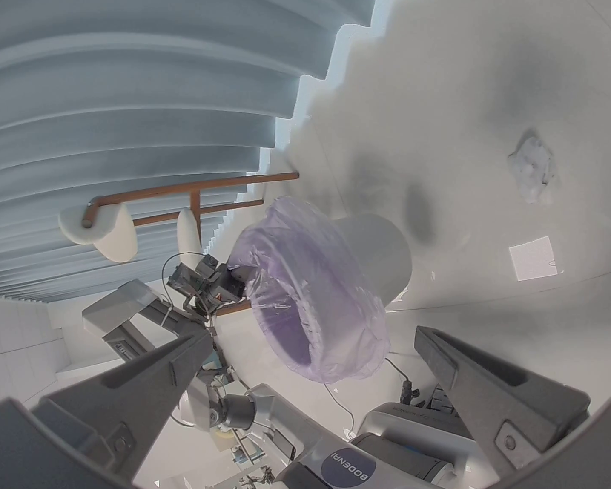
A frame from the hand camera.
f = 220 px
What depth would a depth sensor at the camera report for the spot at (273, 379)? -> Depth: 1.613 meters.
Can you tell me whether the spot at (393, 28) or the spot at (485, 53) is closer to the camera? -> It looks like the spot at (485, 53) is nearer.
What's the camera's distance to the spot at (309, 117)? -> Roughly 0.690 meters from the viewpoint.
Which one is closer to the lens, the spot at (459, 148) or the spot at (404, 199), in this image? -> The spot at (459, 148) sits closer.
